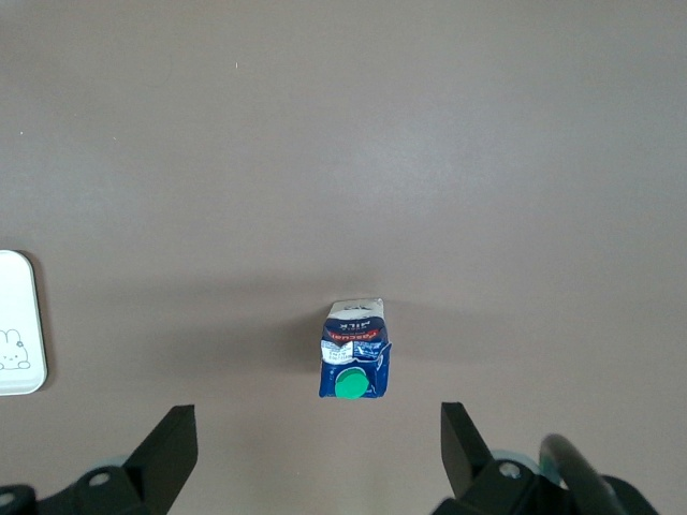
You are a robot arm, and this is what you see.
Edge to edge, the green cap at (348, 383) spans 3.5 centimetres.
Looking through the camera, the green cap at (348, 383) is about 41.6 centimetres away.
